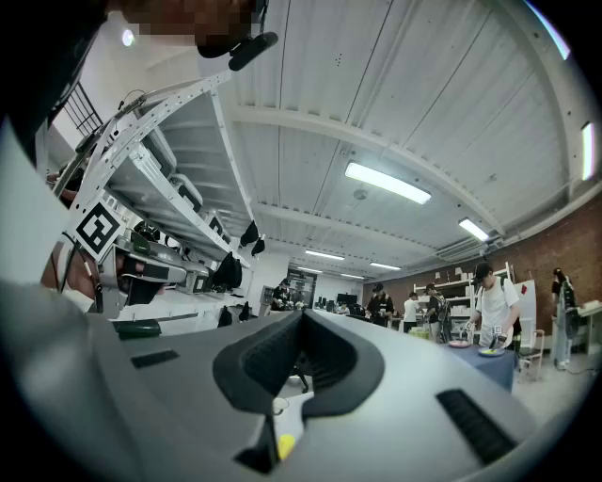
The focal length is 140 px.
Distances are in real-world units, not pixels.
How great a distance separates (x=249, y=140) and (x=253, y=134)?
13.0cm

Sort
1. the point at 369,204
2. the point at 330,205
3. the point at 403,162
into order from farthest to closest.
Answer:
the point at 330,205 → the point at 369,204 → the point at 403,162

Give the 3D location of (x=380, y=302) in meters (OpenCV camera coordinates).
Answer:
(1.535, 1.247, 2.547)

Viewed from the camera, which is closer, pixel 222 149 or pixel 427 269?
pixel 222 149

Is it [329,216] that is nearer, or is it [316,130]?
[316,130]

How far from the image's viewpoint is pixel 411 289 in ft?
13.61

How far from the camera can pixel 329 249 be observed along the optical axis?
489.8 cm

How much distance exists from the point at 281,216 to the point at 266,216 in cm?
67.5

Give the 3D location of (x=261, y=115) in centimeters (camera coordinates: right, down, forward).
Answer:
(-43.7, -129.0, 113.9)

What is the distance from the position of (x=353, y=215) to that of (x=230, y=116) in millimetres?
2601

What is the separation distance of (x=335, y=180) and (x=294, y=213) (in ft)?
4.02

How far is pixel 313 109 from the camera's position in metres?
1.19

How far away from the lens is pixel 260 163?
2000 millimetres

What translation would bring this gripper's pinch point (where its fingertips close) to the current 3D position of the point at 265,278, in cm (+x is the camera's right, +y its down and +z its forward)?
(-144.4, 132.9, 499.0)

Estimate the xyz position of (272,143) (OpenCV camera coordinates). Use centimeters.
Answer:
(-43.2, -130.4, 165.3)

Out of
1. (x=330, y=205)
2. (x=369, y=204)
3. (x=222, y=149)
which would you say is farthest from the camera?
(x=330, y=205)

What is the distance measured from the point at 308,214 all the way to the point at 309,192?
27.05 inches

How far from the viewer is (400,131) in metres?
1.16

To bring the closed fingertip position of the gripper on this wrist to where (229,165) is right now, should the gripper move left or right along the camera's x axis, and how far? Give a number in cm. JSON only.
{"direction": "left", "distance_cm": 45.2}

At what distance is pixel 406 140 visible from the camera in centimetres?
122.3

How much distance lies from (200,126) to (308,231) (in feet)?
11.21

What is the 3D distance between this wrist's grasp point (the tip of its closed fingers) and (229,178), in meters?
1.07

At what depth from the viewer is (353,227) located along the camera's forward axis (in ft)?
10.22

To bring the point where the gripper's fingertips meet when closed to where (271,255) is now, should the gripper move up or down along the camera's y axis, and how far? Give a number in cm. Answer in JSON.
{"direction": "down", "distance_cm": 51.3}

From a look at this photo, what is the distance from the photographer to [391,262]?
186.08 inches

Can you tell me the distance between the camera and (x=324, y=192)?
7.826 feet

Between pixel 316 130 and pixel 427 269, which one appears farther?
pixel 427 269
